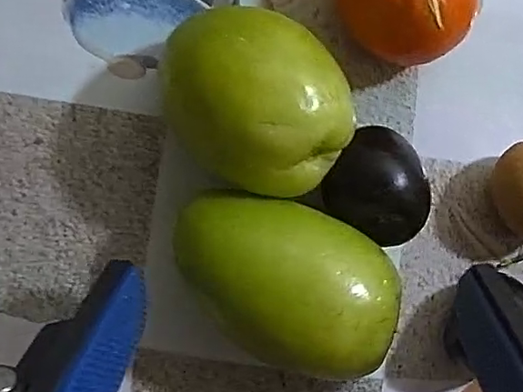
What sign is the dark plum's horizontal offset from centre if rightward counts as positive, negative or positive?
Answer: Positive.
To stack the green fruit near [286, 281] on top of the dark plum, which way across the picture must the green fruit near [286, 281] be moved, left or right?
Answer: Right.
